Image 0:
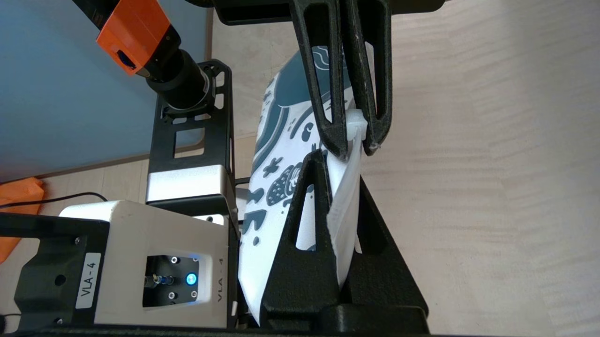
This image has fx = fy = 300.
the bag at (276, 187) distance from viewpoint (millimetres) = 143
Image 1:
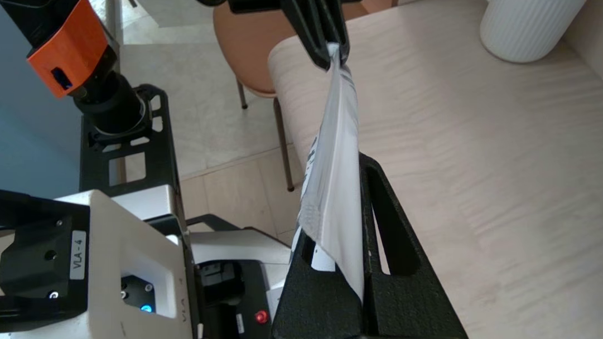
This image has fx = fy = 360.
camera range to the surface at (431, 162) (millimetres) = 376
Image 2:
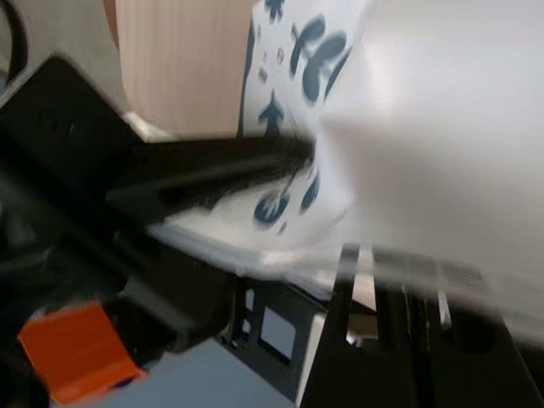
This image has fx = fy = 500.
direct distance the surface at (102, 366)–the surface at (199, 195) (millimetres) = 373
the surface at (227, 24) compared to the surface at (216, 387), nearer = surface at (227, 24)
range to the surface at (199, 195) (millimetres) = 169
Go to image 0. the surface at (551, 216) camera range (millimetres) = 236
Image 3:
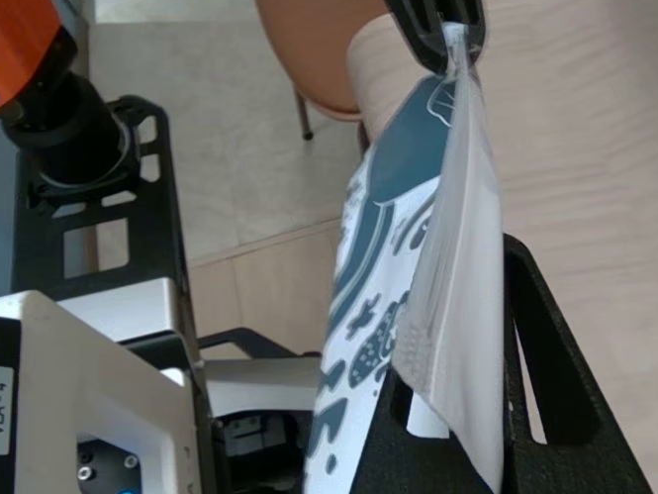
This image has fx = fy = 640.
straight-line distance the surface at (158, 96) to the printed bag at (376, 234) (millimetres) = 1568
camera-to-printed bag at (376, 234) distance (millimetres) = 156
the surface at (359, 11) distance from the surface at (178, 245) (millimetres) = 506
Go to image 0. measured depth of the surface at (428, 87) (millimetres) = 302
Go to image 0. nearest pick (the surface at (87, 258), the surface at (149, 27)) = surface at (87, 258)
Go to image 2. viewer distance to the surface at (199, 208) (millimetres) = 176
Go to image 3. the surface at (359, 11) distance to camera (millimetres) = 944
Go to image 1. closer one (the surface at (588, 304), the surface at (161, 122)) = surface at (588, 304)
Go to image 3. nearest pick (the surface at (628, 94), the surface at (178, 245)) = surface at (628, 94)
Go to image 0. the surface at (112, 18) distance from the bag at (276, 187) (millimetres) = 343
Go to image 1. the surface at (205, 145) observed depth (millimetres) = 1380
